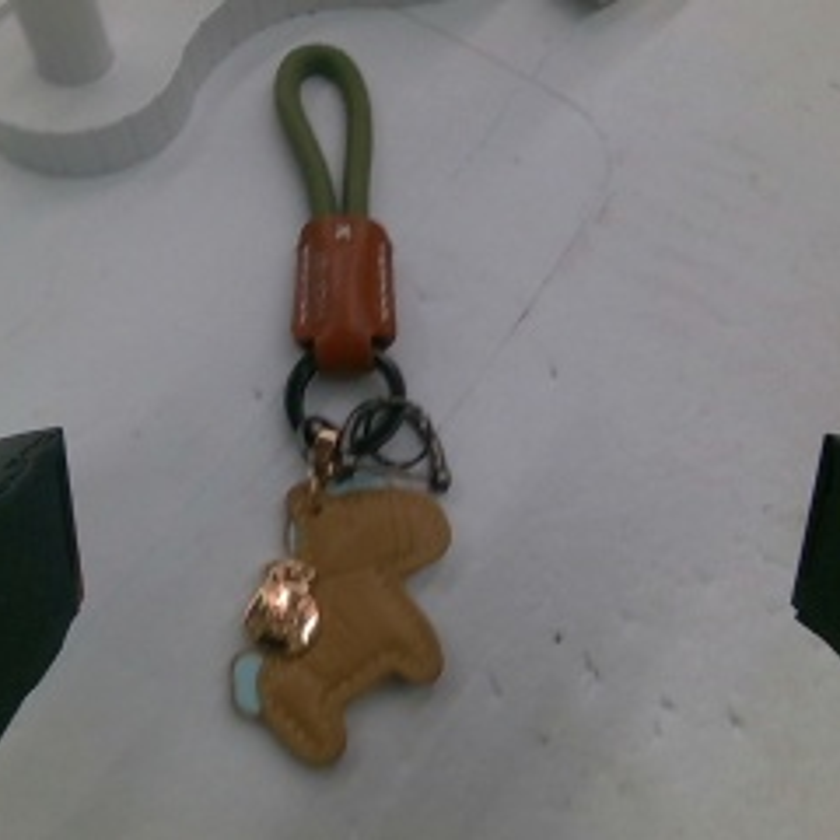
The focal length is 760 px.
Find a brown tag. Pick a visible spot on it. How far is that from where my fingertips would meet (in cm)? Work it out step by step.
Where the fingertips would meet: pixel (425, 470), depth ≈ 11.4 cm
Brown tag: pixel (341, 292), depth ≈ 17.7 cm
Ahead = object depth - fingertip depth = 17.7 - 11.4 = 6.3 cm
Right of the fingertips ≈ -1.4 cm
Down from the fingertips ≈ -3.7 cm
Straight-line distance = √(ahead² + right² + down²) = √(6.3² + (-1.4)² + (-3.7)²) = 7.4 cm
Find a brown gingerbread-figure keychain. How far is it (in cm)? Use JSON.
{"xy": [337, 624], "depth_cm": 15.4}
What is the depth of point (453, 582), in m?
0.16
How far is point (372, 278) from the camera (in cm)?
18.0
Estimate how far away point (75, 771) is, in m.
0.15
